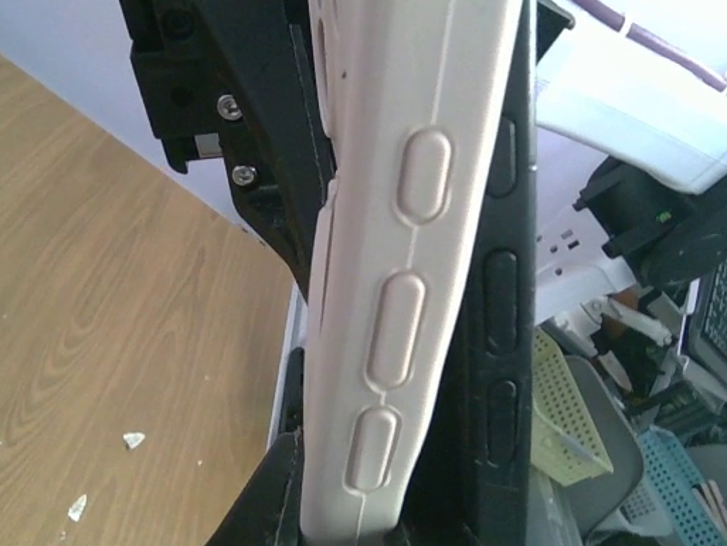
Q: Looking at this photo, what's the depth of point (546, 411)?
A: 100.3 centimetres
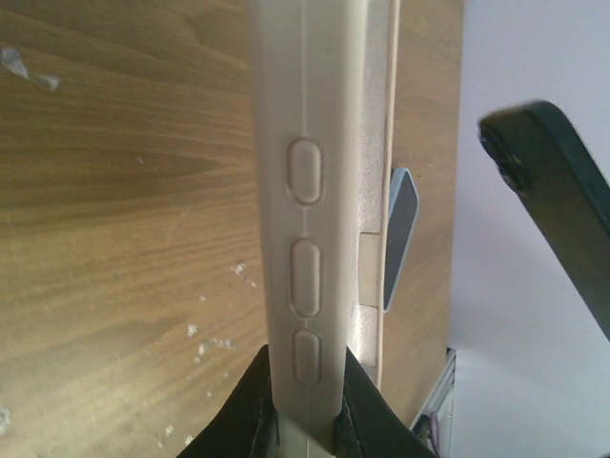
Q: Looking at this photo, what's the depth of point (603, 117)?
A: 57.1 centimetres
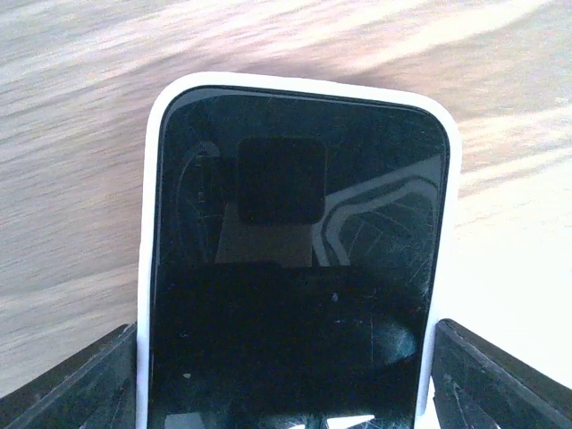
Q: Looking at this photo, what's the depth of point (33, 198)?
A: 9.2 centimetres
